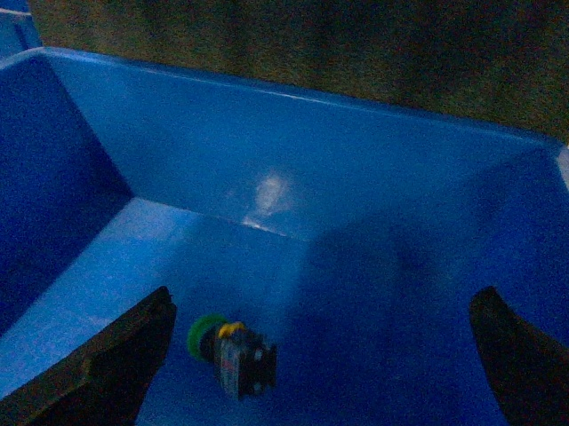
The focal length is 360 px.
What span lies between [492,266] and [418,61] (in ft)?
0.54

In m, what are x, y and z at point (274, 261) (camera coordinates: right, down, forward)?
(-0.016, 0.042, 0.367)

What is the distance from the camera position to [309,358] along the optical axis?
11.86 inches

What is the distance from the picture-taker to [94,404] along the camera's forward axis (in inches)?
2.73

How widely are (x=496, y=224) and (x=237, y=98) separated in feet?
0.76

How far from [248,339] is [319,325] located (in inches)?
3.82

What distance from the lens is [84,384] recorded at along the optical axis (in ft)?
0.22

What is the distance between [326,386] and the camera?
0.29m

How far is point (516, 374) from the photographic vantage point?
0.274 feet

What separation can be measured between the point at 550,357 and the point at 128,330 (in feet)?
0.29

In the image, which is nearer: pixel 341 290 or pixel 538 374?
pixel 538 374

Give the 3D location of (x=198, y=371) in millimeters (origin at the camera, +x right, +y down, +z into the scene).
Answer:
(-74, 122, 290)

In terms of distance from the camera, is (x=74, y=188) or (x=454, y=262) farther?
(x=74, y=188)

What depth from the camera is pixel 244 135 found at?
12.54 inches

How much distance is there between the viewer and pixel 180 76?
299 mm

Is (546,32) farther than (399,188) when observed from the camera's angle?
No

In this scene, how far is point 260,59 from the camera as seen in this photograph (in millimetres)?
290

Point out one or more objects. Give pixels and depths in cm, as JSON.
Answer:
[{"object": "green button", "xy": [229, 351], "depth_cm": 23.4}]
